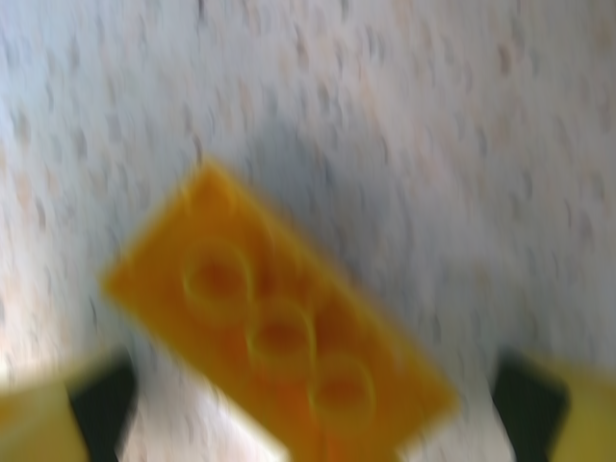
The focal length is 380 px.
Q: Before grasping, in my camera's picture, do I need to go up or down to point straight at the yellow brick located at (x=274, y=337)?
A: up
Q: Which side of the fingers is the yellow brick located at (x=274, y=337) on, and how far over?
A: left 0.008 metres
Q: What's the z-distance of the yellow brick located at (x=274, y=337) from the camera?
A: around 0.075 metres
